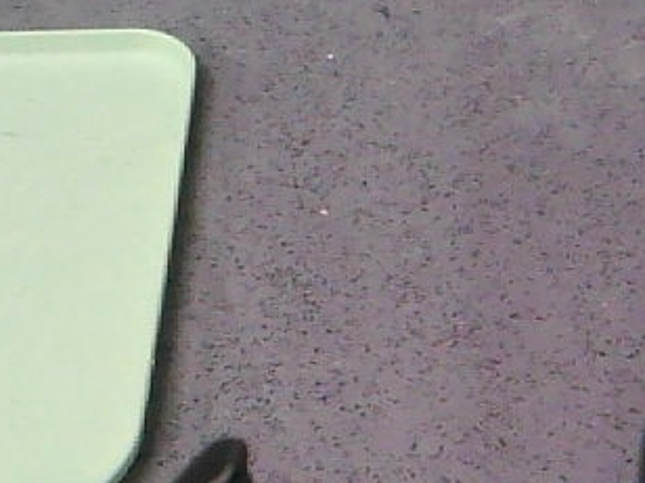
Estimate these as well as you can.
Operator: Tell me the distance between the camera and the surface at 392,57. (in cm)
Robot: 51.6
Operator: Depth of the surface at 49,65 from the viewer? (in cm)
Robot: 52.2
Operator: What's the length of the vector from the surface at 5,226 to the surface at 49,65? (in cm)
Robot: 10.8
